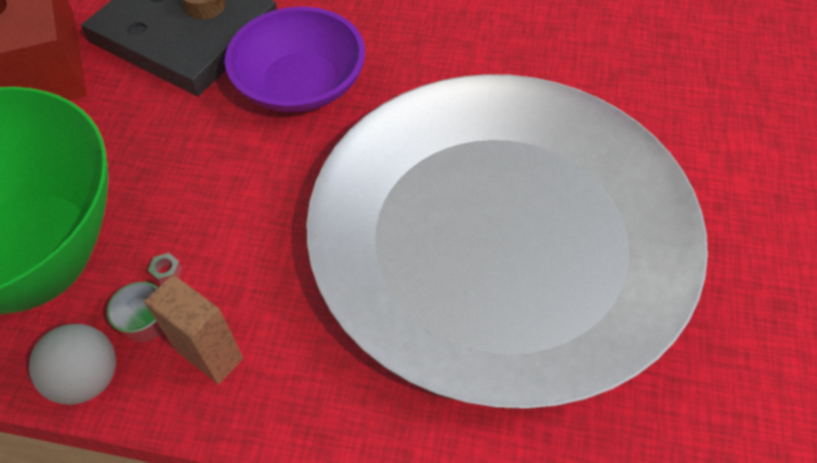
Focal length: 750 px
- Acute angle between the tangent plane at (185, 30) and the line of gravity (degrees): 90
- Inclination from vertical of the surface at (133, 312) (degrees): 90
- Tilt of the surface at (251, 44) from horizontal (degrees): 54
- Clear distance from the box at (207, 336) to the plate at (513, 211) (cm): 5.3
